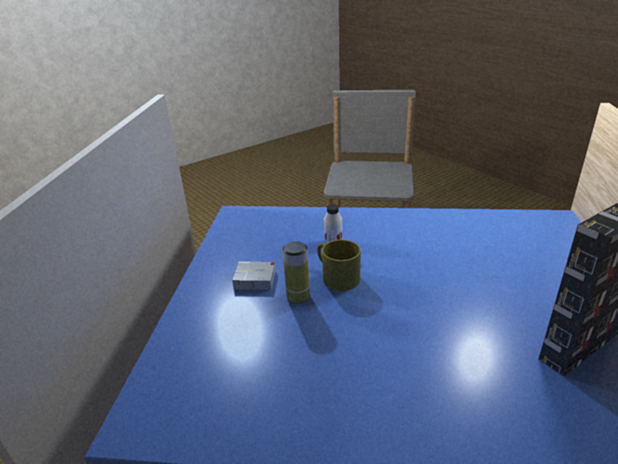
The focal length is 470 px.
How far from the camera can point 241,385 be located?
857 millimetres

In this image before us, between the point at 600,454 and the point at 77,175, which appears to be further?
the point at 77,175

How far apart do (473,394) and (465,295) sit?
27.1cm

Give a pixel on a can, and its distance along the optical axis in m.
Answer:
(296, 271), 0.996 m

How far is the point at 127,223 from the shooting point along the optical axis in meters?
1.107

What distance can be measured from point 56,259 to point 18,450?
317 millimetres

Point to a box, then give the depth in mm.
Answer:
(254,275), 1095 mm

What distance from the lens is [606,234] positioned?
0.698 m

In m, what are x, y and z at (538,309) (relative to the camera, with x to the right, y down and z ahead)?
(0.483, 0.163, 0.995)

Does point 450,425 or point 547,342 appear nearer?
point 450,425

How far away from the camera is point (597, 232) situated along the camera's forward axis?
706 millimetres

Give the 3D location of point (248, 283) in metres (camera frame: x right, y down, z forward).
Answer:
(-0.139, 0.118, 1.085)

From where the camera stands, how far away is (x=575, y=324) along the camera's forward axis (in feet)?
2.587

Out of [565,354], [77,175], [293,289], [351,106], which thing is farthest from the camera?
[351,106]

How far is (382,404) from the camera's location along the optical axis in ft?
2.657

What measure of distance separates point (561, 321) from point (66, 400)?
0.906m

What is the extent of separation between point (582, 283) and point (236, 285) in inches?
27.24

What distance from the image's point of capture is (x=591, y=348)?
86.4cm

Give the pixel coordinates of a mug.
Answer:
(341, 270)

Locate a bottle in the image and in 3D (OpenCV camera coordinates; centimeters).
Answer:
(332,223), at (5.9, -2.0, 118.6)

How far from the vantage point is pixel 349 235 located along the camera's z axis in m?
1.277
